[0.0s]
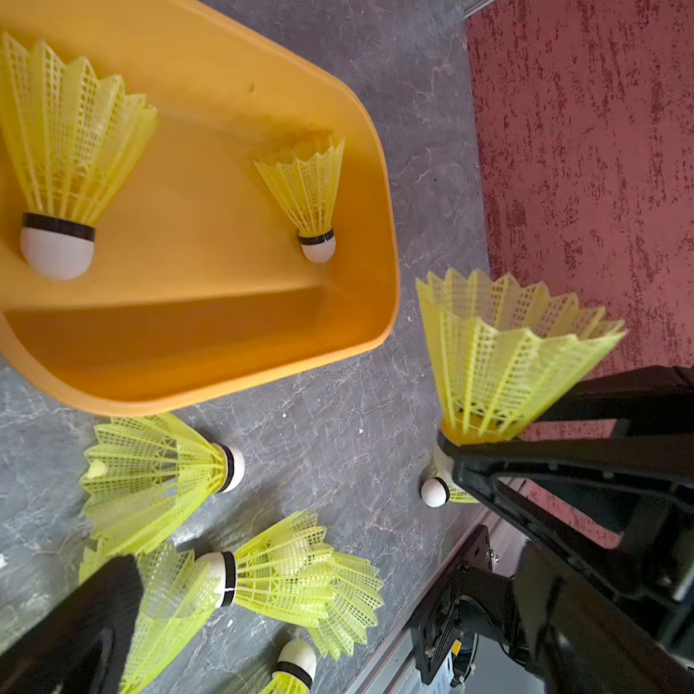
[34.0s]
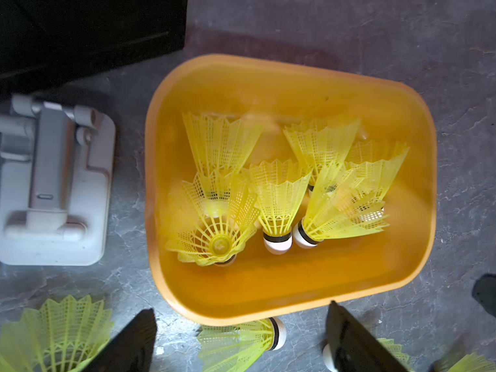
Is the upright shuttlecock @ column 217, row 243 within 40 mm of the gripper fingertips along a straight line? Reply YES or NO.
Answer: NO
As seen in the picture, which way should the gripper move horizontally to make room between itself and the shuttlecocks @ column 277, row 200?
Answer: left
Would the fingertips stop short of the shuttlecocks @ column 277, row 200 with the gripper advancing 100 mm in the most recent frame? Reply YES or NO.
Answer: NO
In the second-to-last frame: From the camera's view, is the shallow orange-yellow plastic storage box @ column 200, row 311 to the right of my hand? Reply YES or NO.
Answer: NO
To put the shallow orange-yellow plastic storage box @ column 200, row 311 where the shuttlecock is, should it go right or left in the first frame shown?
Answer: left
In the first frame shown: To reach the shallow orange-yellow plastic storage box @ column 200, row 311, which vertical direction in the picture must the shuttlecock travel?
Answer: down
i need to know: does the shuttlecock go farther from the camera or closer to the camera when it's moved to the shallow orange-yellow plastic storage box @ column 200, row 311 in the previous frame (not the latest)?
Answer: farther
